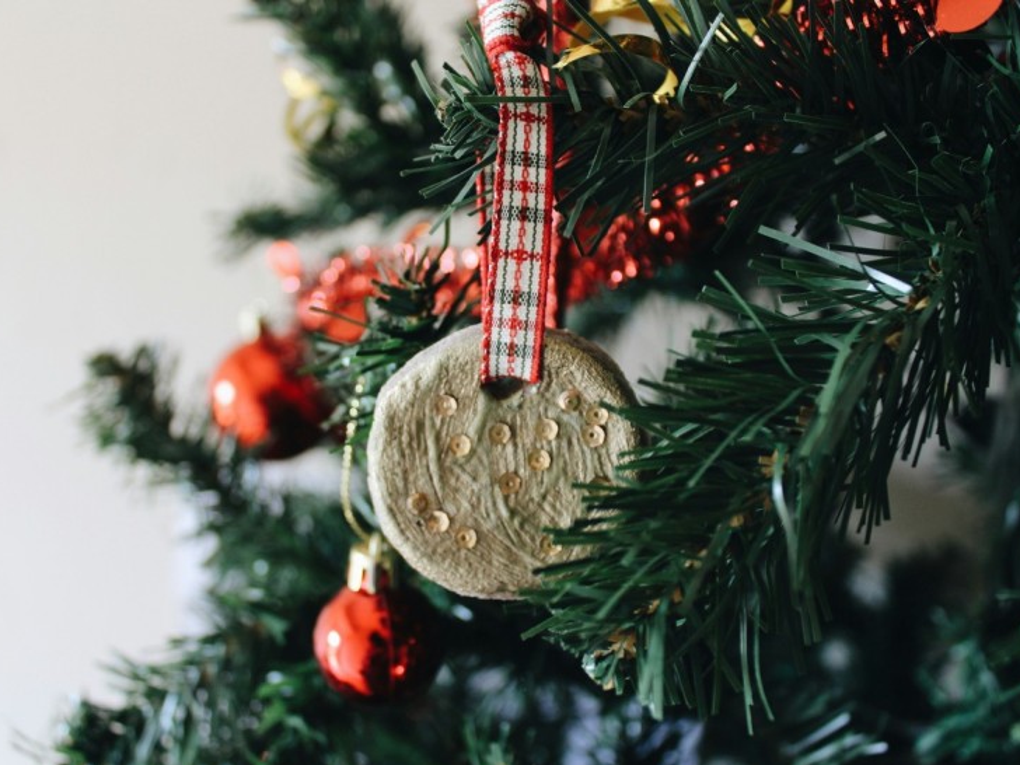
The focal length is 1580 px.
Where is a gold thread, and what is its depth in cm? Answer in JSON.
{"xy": [350, 461], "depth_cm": 43.4}
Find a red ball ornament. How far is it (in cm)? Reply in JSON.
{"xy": [377, 633], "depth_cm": 47.0}
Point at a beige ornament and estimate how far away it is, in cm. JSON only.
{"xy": [492, 460], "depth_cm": 36.9}
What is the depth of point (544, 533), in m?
0.36
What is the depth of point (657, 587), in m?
0.34
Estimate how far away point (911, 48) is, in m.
0.39
